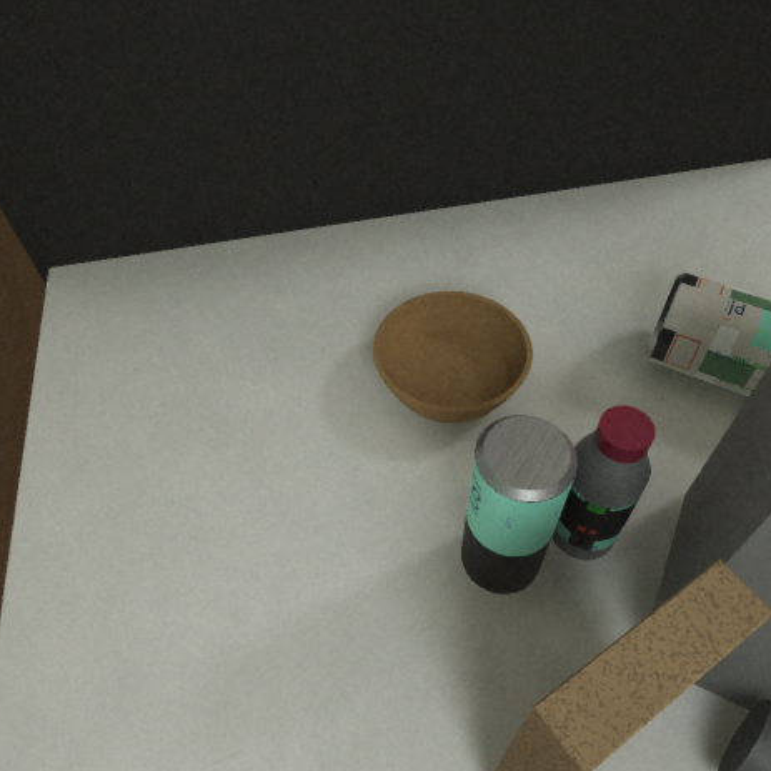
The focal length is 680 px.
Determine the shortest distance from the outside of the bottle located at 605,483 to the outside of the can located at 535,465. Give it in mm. 13 millimetres.
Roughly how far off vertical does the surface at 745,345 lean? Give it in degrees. 41°.
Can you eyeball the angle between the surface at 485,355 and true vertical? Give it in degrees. 90°.
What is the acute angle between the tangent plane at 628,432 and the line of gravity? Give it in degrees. 90°.
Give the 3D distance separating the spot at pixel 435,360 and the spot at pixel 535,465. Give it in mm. 225 millimetres.
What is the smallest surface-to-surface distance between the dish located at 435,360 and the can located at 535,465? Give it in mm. 72 millimetres.
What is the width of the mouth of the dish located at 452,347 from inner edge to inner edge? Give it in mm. 115 millimetres.
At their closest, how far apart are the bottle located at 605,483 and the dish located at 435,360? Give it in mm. 77 millimetres.
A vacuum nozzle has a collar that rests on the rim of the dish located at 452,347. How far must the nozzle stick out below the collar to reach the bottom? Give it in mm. 30 millimetres.
